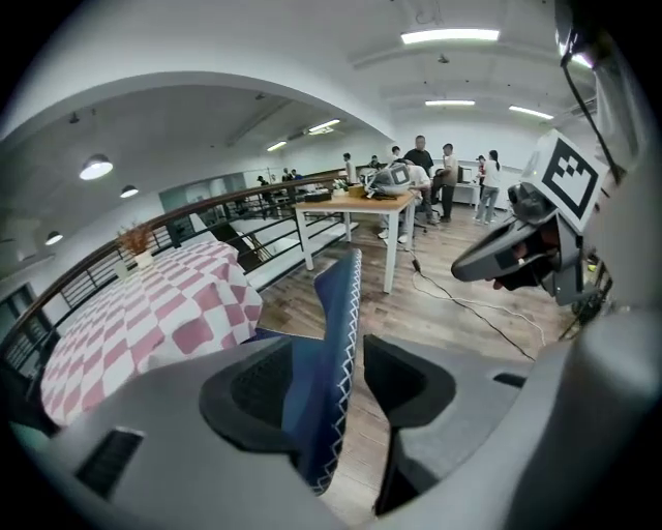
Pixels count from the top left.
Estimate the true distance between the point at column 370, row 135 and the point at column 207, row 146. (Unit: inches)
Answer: 224.0 inches
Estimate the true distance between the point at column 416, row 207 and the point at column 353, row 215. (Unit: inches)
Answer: 70.3 inches
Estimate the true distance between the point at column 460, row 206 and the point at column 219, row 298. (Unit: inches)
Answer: 250.4 inches
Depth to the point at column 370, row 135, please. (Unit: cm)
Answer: 441.6 centimeters
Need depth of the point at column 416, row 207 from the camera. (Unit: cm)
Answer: 215.3 centimeters
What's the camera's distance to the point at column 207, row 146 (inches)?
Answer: 150.0 inches
